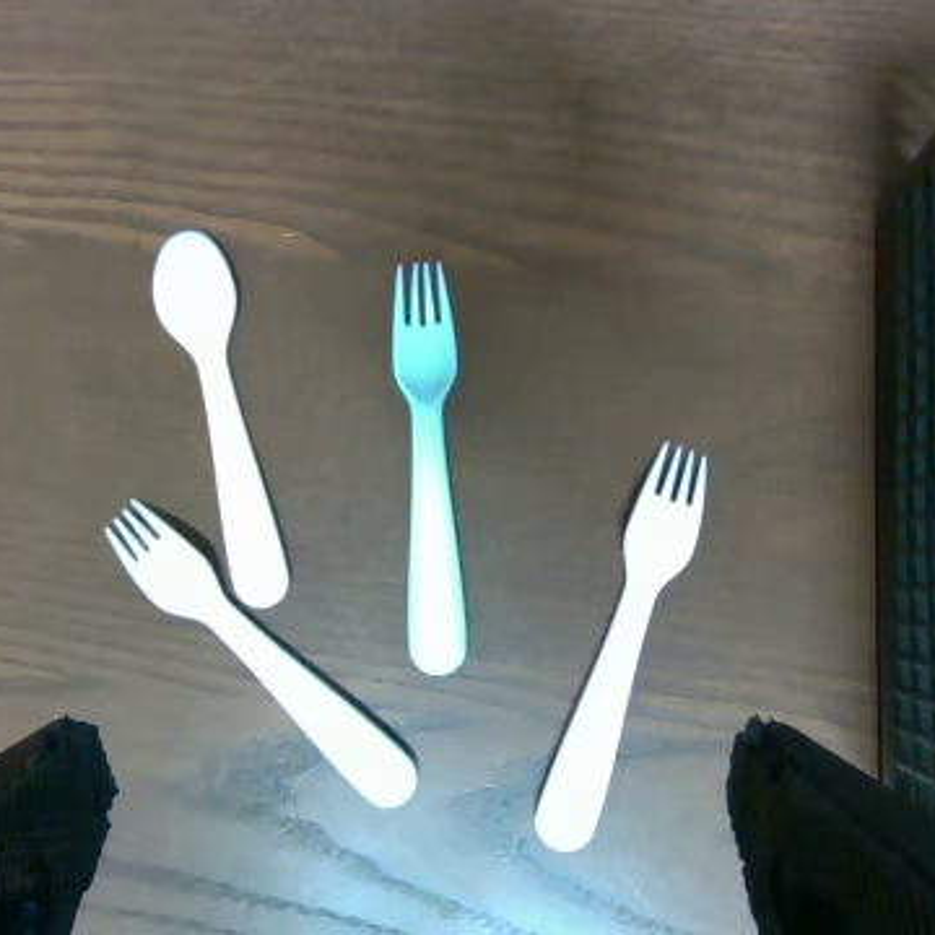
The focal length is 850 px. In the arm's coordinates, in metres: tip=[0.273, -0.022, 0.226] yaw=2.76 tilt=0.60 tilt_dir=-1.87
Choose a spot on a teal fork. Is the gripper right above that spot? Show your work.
Teal fork: pixel (429, 468)
Going straight down, the gripper lands at: (442, 640)
Offset right in the picture ≈ -0.005 m
Offset up in the picture ≈ 0.067 m
Picture right, in the arm's axes = (cos(yaw), sin(yaw)) = (cos(2.76), sin(2.76)) = (-0.928, 0.372)
Picture up, in the arm's axes = (-sin(yaw), cos(yaw)) = (-0.372, -0.928)
Move = offset right * picture right + offset up * picture up = -0.005 * (-0.928, 0.372) + 0.067 * (-0.372, -0.928) = (-0.020, -0.064) m
New position = tip + move = (0.273, -0.022) + (-0.020, -0.064) = (0.253, -0.086) m
Length of the move = sqrt((-0.020)^2 + (-0.064)^2) = 0.067 m
Lined up (within 0.02 m)? 0.067 >= 0.02, so no
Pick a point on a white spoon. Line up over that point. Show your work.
White spoon: pixel (222, 414)
Going straight down, the gripper lands at: (442, 640)
Offset right in the picture ≈ -0.091 m
Offset up in the picture ≈ 0.090 m
Picture right, in the arm's axes = (cos(yaw), sin(yaw)) = (cos(2.76), sin(2.76)) = (-0.928, 0.372)
Picture up, in the arm's axes = (-sin(yaw), cos(yaw)) = (-0.372, -0.928)
Move = offset right * picture right + offset up * picture up = -0.091 * (-0.928, 0.372) + 0.090 * (-0.372, -0.928) = (0.051, -0.117) m
New position = tip + move = (0.273, -0.022) + (0.051, -0.117) = (0.324, -0.139) m
Length of the move = sqrt(0.051^2 + (-0.117)^2) = 0.128 m
Lined up already (within 0.02 m)? 0.128 >= 0.02, so no
